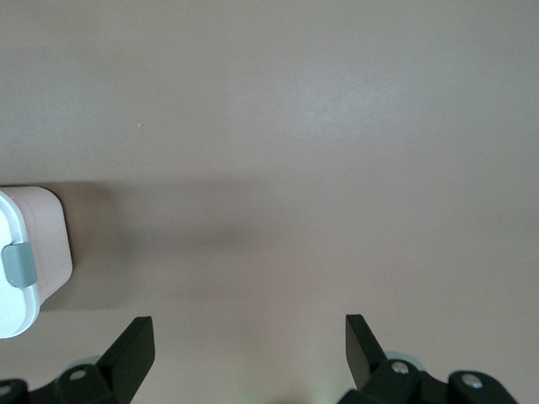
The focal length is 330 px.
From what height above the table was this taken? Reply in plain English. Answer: The camera is 58.5 centimetres above the table.
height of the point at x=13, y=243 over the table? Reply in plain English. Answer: The point at x=13, y=243 is 15.0 centimetres above the table.
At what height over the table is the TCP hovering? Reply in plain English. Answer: The fingertips are 43.7 centimetres off the table.
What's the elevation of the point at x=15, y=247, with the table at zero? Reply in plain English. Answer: Relative to the table, the height of the point at x=15, y=247 is 15.6 centimetres.
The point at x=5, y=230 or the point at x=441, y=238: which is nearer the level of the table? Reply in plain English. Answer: The one that's lower is the point at x=441, y=238.
